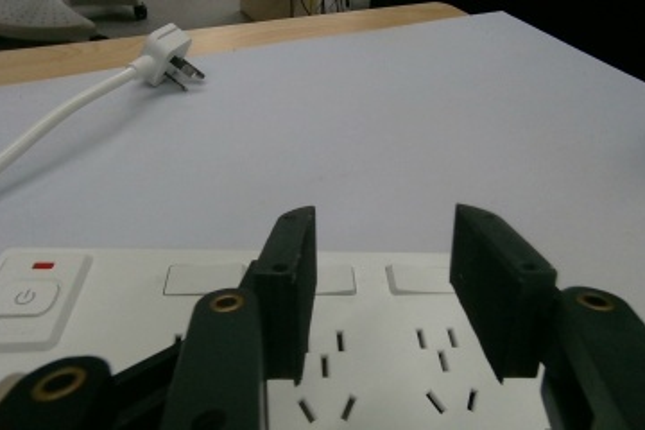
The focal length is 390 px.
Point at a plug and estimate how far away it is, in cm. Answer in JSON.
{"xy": [160, 63], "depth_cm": 25.8}
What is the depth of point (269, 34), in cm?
40.2
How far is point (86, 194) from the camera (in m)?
0.203
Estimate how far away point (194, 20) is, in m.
1.706
